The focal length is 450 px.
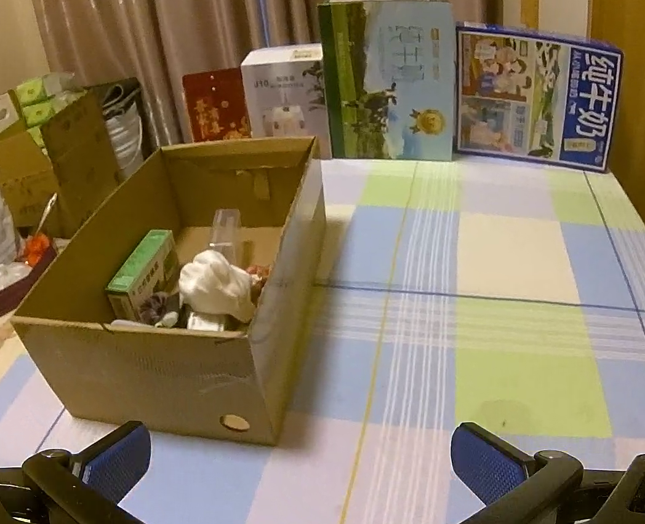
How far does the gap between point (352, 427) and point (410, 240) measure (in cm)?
28.3

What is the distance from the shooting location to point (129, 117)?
61.73 inches

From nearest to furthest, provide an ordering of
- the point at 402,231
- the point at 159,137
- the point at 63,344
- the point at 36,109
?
the point at 63,344, the point at 402,231, the point at 36,109, the point at 159,137

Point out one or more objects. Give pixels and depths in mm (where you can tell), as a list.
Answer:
- clear packet [226, 232]
- blue milk carton [536, 99]: 676 mm
- checked tablecloth [487, 290]: 493 mm
- open cardboard box [161, 370]: 312 mm
- white crumpled cloth [216, 281]: 399 mm
- green carton [143, 269]: 476 mm

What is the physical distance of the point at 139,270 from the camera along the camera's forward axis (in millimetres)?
472

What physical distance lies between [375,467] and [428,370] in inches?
4.47

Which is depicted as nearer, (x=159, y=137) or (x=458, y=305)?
(x=458, y=305)

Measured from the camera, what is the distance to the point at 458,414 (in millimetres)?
368

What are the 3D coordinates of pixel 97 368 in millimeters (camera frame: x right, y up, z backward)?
(-177, -80, -325)

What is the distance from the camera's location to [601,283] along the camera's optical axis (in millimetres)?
485

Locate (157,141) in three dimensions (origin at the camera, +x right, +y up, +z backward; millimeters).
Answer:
(-674, 517, -1792)

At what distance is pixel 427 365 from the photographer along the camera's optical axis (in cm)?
41.7

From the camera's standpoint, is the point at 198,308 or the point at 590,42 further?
the point at 590,42

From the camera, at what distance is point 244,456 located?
1.145 feet

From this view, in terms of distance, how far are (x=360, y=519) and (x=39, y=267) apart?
107.6 cm

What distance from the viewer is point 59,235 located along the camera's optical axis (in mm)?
1232

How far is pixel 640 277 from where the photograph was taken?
48.9cm

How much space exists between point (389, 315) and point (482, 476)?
37.4cm
